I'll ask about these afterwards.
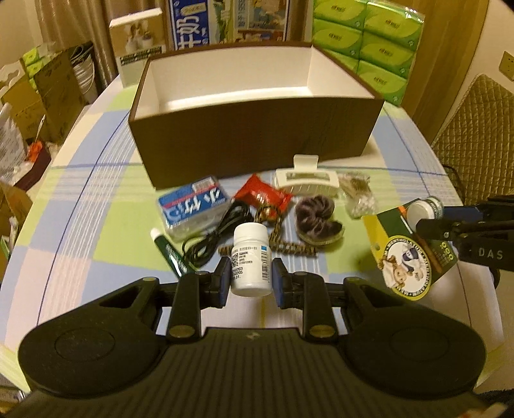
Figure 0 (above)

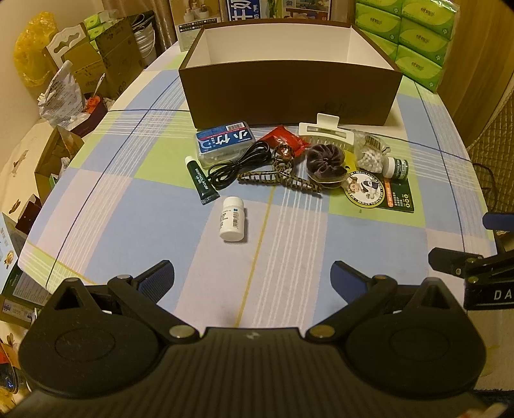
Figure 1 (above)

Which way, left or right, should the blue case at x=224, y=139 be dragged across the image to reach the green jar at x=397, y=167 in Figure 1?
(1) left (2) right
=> (2)
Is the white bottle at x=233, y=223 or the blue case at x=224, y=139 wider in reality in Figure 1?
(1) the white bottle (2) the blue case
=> (2)
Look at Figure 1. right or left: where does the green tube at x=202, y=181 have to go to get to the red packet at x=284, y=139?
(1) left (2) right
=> (2)
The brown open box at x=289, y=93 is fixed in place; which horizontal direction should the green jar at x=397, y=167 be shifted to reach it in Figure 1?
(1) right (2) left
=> (2)
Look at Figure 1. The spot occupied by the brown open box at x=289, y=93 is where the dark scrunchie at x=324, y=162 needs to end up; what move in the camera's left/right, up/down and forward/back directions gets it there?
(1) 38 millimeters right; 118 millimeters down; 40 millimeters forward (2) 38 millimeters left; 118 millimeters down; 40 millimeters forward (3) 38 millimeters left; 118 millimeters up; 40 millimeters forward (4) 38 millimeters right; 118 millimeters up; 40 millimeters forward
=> (3)
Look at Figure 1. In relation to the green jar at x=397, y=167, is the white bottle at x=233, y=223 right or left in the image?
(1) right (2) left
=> (2)
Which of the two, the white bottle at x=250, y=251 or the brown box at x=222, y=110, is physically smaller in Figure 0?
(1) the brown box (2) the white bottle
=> (2)
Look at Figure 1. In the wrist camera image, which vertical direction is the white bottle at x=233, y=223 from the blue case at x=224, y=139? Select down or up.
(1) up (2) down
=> (2)
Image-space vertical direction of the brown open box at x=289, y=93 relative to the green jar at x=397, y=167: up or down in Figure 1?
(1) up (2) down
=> (1)
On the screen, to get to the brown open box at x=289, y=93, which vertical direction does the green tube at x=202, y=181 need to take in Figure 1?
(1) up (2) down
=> (1)
